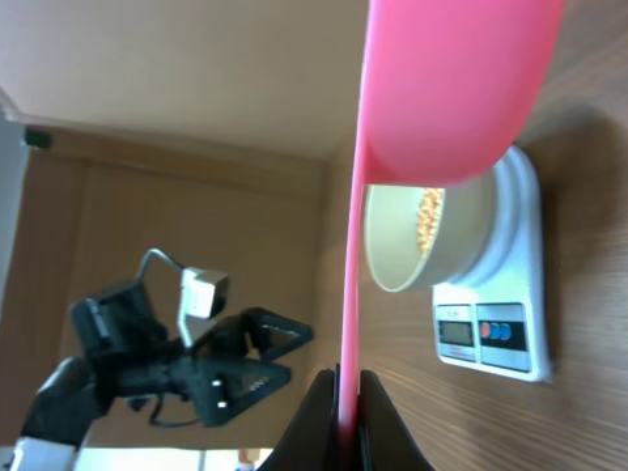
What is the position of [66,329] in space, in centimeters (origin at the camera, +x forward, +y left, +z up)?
(108.2, 60.3, -22.8)

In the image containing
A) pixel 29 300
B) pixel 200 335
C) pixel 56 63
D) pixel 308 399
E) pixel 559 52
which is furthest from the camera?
pixel 29 300

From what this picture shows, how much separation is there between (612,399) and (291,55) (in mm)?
692

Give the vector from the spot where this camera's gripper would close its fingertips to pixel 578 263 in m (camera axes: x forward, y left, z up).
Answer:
(0.206, -0.190, 0.014)

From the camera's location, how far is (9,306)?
3.520ft

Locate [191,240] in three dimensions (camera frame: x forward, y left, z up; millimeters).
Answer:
(1141, 318, -12)

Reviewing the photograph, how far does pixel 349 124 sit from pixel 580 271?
748 mm

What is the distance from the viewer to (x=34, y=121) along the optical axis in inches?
45.61

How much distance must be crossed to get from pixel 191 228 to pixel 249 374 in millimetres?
818

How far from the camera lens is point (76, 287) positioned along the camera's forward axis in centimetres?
109.9

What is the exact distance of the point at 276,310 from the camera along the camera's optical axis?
114.1cm

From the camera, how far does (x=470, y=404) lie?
41.2cm

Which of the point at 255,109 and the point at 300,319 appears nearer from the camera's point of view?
the point at 255,109

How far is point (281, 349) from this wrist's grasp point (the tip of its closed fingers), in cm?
40.3

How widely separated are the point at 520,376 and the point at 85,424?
0.42m

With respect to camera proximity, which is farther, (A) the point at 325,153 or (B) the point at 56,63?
(A) the point at 325,153

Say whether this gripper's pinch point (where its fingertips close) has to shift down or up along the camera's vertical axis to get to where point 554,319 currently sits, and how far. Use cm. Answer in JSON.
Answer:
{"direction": "down", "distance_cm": 3.2}

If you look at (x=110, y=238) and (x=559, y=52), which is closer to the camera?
(x=559, y=52)

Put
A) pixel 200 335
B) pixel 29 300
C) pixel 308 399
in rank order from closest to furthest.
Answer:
pixel 308 399 → pixel 200 335 → pixel 29 300

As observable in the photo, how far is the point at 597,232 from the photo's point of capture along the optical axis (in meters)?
0.29

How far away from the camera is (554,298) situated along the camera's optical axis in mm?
321

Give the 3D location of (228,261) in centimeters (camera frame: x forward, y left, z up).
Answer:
(114.7, 22.4, -6.7)

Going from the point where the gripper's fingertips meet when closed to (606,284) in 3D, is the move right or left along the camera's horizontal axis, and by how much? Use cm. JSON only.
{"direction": "right", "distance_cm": 19.4}

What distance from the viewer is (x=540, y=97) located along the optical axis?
1.185 ft

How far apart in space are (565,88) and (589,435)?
26.6cm

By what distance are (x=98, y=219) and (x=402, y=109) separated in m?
1.17

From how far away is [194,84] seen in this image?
888 millimetres
